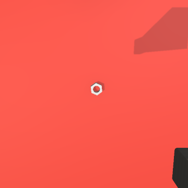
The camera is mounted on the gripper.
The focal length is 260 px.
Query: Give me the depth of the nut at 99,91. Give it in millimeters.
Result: 305
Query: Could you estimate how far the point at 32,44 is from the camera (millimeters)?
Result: 298
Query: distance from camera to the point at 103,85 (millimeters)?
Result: 311
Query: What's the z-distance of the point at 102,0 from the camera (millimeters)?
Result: 292
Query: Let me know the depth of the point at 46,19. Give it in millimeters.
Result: 293
